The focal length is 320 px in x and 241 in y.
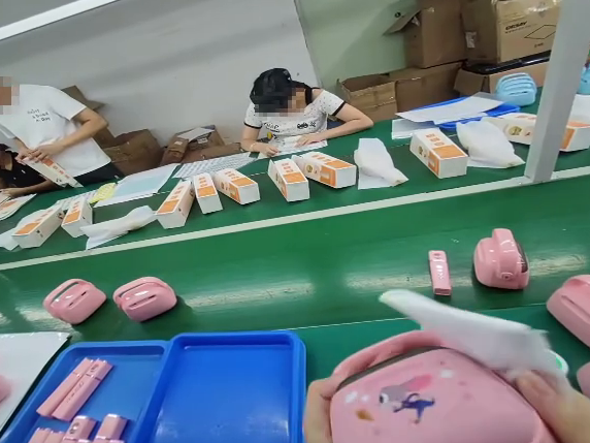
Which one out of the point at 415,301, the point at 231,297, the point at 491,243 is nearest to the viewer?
the point at 415,301

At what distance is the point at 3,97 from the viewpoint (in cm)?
129.8

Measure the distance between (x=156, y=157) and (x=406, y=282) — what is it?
11.138ft

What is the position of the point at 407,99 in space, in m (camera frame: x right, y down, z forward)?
(0.964, -1.408, 2.812)

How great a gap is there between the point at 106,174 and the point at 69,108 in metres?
0.546

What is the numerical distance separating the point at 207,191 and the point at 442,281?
2.590ft

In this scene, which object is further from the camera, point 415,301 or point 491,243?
point 491,243

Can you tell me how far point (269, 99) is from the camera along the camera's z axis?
50.49 inches

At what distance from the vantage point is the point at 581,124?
92.6 centimetres

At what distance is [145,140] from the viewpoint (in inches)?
123.25

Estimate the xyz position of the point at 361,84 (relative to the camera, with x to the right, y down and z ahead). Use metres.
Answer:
(0.578, -1.603, 2.782)

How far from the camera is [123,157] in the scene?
120.68 inches

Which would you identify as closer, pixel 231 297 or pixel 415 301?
pixel 415 301

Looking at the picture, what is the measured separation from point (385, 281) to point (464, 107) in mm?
1079

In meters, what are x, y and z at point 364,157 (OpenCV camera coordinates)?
(0.230, -0.288, 1.104)

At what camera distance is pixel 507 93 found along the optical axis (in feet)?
4.321

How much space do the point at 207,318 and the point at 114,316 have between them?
29.3 cm

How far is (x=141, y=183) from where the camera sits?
1.509 meters

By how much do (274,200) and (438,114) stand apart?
0.824 metres

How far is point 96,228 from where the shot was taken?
3.701 feet

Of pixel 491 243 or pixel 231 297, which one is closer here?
pixel 491 243

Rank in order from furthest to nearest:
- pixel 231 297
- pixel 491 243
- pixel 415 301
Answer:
pixel 231 297 > pixel 491 243 > pixel 415 301

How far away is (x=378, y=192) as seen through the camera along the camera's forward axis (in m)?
1.009
